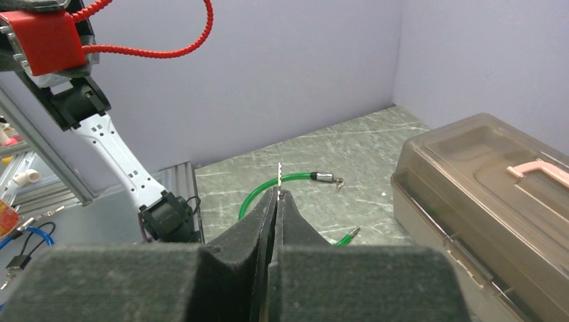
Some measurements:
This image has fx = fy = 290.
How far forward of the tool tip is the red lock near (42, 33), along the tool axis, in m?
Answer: 0.080
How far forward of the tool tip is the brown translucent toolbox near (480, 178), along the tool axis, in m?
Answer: 0.177
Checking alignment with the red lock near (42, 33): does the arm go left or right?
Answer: left
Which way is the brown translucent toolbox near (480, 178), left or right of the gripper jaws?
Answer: right
